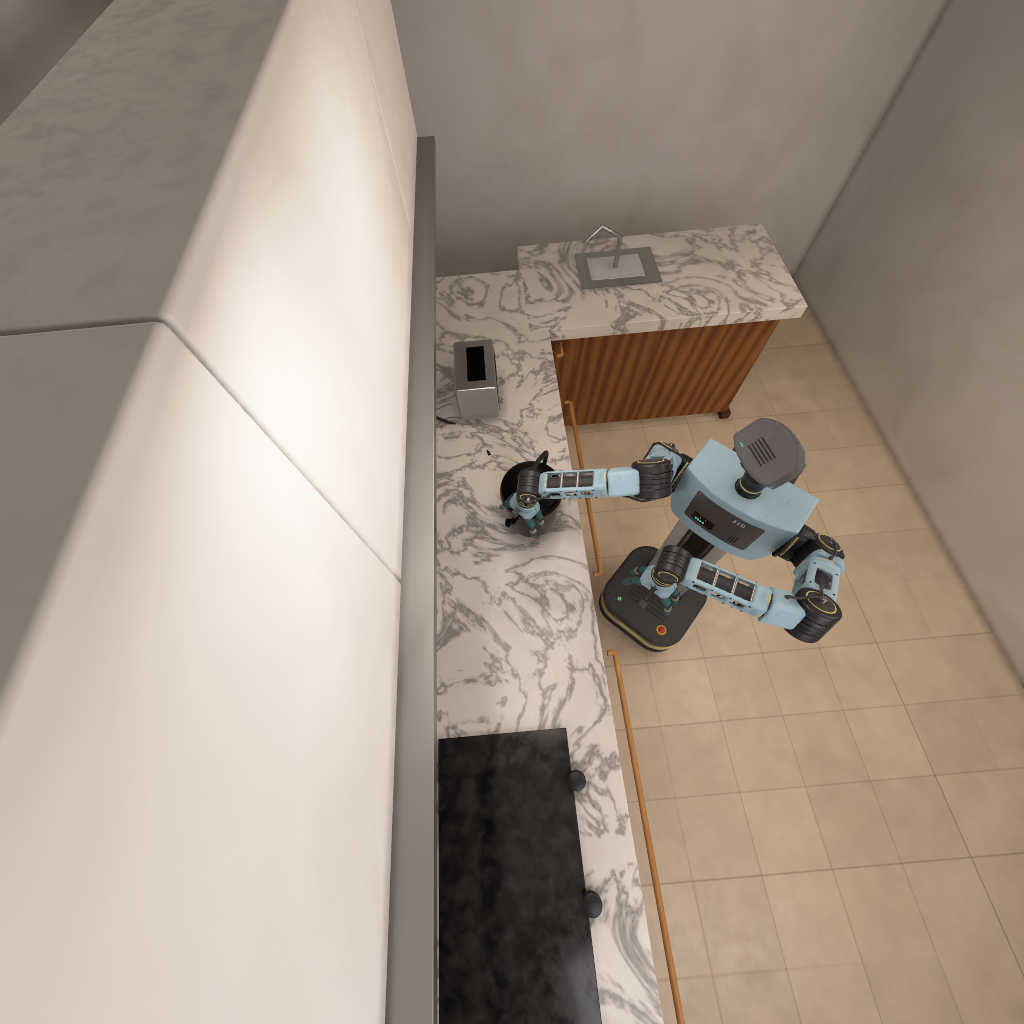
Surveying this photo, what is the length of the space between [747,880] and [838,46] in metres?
4.156

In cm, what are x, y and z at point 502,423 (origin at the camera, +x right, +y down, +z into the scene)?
(-4.1, -38.5, 190.7)

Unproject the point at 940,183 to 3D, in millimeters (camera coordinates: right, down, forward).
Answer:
(2282, -1750, 2338)

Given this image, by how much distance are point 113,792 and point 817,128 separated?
159.35 inches

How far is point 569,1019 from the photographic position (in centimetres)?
107.6

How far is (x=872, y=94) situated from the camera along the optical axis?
2537 mm

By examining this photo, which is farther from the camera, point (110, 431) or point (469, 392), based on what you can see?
point (469, 392)

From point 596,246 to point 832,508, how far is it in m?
2.067

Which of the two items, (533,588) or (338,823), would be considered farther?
(533,588)

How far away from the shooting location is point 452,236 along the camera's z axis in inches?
120.72

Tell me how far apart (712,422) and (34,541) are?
3.223m

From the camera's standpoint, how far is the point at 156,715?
0.966 feet

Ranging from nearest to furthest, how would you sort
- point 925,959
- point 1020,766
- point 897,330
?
point 925,959 < point 1020,766 < point 897,330

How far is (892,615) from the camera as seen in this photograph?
2.348 metres

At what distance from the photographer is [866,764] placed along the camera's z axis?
80.83 inches

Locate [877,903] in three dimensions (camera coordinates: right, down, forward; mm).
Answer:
(1526, 1635, 1833)

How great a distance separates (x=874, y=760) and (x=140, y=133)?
3.065 meters

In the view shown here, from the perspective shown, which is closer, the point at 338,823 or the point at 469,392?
the point at 338,823

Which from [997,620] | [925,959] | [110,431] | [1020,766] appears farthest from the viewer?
[997,620]

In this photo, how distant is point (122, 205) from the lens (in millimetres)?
407

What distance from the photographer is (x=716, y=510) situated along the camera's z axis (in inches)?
47.74

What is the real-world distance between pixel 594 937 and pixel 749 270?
9.215 ft

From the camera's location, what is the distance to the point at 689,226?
3.135 meters
